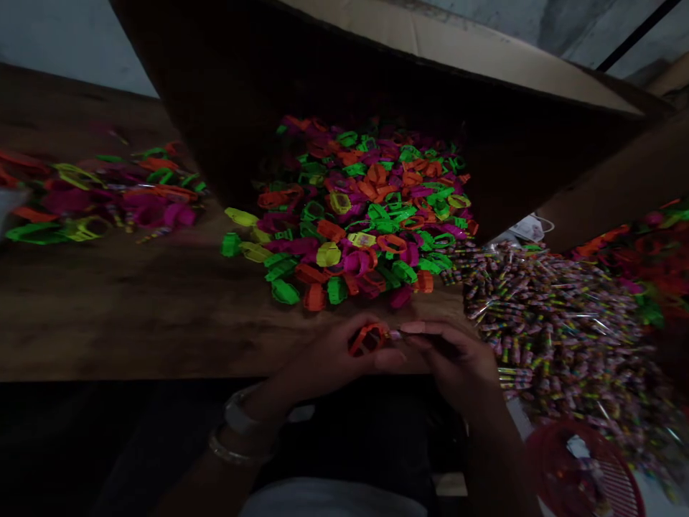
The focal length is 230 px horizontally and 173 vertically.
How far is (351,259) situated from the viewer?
1.252 ft

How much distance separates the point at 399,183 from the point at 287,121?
0.343 m

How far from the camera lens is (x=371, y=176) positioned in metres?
0.499

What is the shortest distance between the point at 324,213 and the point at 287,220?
0.227 ft

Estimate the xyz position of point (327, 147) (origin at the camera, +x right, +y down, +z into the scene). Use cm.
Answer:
(-3.5, -32.4, 51.2)

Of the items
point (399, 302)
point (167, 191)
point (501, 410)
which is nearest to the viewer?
point (501, 410)

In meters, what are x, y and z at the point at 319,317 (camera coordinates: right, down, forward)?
(-0.037, 0.123, 0.364)

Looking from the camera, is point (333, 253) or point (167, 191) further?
point (167, 191)

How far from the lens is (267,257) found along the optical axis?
1.324ft

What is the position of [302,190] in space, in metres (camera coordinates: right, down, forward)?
(-0.078, -0.174, 0.456)

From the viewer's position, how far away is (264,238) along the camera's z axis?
425mm

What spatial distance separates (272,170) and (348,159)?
0.175m

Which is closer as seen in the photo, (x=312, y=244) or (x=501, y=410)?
(x=501, y=410)

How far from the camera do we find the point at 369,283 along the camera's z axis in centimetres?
37.4

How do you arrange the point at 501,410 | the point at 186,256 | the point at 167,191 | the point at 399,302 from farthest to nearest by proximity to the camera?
the point at 167,191 > the point at 186,256 > the point at 399,302 > the point at 501,410

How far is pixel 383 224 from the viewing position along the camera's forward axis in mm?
448

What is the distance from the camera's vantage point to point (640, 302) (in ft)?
1.400

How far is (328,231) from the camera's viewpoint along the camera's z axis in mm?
409

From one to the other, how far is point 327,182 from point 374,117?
1.121ft

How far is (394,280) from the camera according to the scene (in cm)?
39.4

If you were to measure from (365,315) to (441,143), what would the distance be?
697mm

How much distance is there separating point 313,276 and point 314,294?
1.67 inches
